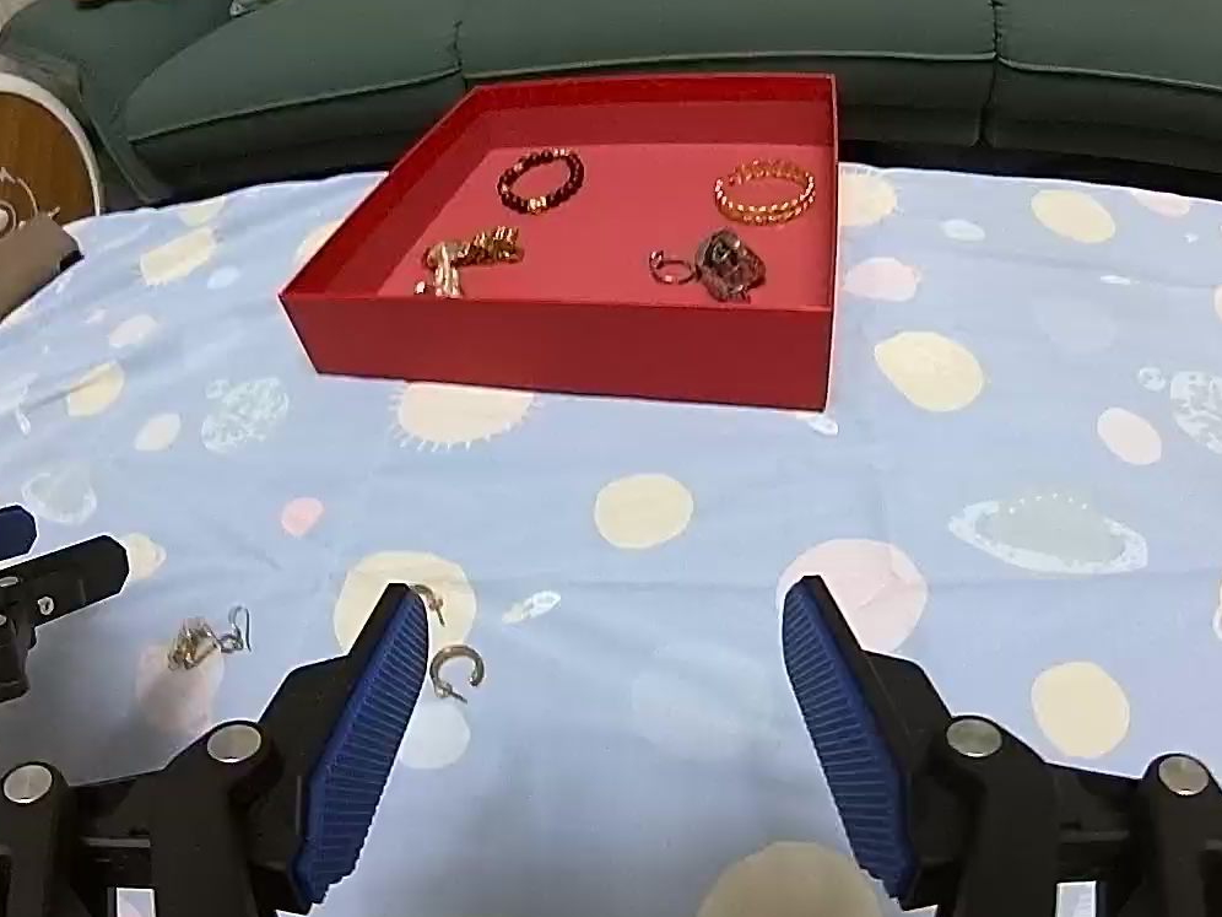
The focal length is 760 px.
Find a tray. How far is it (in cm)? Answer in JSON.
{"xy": [576, 321], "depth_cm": 28.4}
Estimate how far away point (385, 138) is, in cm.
105.2
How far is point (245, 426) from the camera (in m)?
0.335
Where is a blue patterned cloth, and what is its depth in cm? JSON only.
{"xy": [1216, 480], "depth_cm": 21.9}
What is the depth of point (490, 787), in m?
0.197
